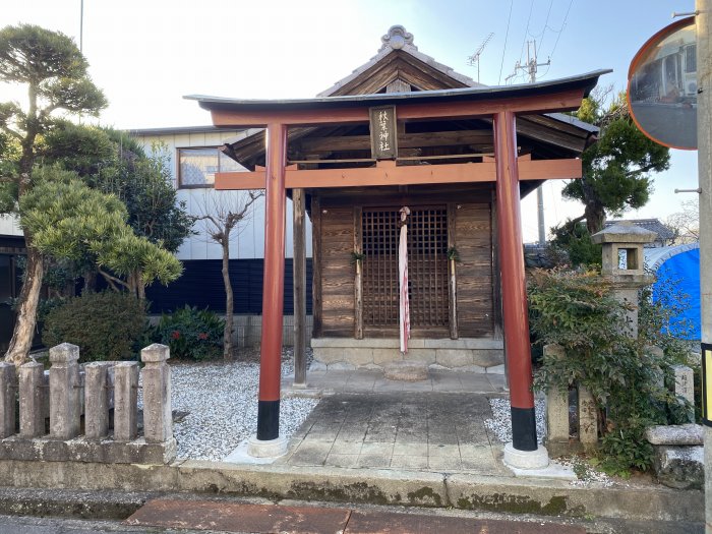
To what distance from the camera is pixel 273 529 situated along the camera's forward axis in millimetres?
3668

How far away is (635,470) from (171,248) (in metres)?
9.80

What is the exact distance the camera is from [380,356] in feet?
28.0

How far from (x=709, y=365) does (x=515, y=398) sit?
2.01m

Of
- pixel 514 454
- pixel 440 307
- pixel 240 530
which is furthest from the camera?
pixel 440 307

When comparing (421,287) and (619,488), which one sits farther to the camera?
(421,287)

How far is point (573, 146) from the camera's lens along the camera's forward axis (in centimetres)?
640

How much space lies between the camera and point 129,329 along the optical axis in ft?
27.7

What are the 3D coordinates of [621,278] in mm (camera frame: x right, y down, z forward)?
(2871, 121, 4797)

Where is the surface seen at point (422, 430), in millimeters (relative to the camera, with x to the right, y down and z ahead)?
(808, 1985, 5387)

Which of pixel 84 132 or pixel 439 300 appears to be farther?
pixel 439 300

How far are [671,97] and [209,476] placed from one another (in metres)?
5.00

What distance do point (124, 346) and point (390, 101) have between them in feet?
22.1

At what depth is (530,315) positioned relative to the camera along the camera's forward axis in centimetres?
755

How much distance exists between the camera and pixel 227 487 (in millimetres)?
4320

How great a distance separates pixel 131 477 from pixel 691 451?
5192 millimetres

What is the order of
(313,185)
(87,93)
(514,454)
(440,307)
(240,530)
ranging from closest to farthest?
(240,530) < (514,454) < (313,185) < (87,93) < (440,307)

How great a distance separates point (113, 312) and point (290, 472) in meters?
5.79

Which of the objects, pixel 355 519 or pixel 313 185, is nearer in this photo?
pixel 355 519

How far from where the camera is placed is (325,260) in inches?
349

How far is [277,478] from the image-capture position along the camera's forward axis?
427 cm

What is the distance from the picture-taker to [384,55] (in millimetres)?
6711

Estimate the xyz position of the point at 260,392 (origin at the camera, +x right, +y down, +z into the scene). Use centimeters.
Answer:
(-103, 135, 480)
